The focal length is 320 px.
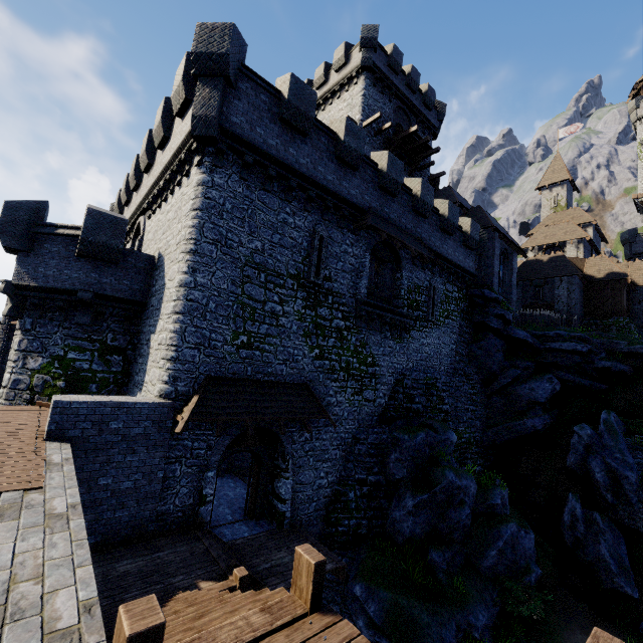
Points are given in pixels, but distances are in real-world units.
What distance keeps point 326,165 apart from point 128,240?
14786 millimetres

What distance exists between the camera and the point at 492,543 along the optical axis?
1362cm

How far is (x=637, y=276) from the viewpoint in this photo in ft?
105

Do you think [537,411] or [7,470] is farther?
[537,411]

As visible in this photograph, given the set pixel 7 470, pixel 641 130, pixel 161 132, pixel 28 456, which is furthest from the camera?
pixel 641 130

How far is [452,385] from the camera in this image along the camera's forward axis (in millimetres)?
20750

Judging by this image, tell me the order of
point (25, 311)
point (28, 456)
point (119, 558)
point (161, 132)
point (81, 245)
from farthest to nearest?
point (161, 132), point (25, 311), point (81, 245), point (119, 558), point (28, 456)

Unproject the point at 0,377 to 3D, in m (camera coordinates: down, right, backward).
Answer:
(2.40, -13.80, -13.82)

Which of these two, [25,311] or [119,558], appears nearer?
[119,558]

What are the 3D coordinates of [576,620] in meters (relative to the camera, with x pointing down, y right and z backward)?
(12.80, 10.90, -13.77)

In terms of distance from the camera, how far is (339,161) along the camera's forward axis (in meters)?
14.6

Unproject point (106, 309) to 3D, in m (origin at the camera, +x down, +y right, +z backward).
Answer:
(-0.48, -8.82, -13.23)

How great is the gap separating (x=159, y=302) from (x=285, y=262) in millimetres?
5055

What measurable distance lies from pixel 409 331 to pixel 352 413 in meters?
6.12

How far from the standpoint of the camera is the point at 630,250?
1716 inches

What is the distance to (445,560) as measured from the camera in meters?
12.5

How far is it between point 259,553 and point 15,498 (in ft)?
25.7

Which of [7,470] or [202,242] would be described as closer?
[7,470]

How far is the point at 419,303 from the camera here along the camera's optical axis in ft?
63.0

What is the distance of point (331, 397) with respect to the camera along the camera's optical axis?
14461 mm

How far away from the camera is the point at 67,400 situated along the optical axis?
27.6 ft

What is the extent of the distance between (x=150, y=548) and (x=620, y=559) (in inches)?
795

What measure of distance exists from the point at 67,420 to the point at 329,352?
30.6ft
